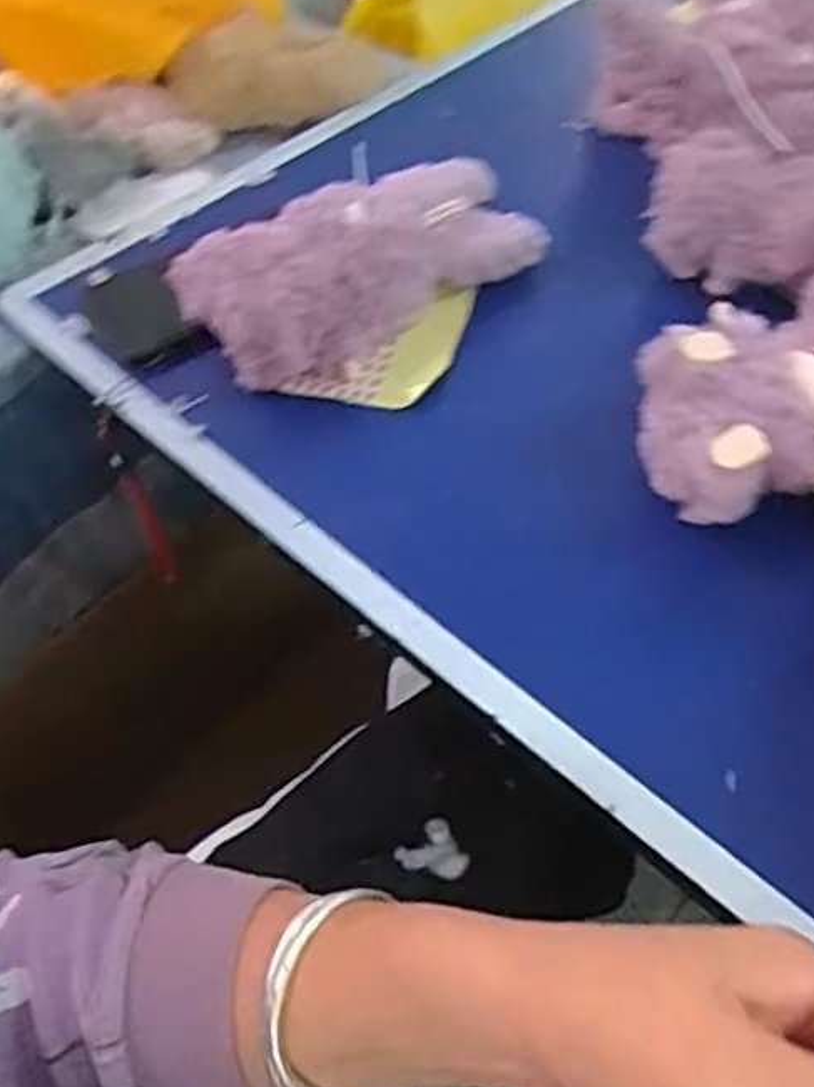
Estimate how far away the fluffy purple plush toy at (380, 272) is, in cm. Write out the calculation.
Edge pixels: (188, 320), (491, 169)
Actual size ≈ 21.5 cm
Size in the image = √((491 - 188)² + (320 - 169)²) = 339 px
Focal length ≈ 940 px
Distance from the camera = focal length · actual size / size in the image = 940 · 21.5 / 339 = 59.6 cm
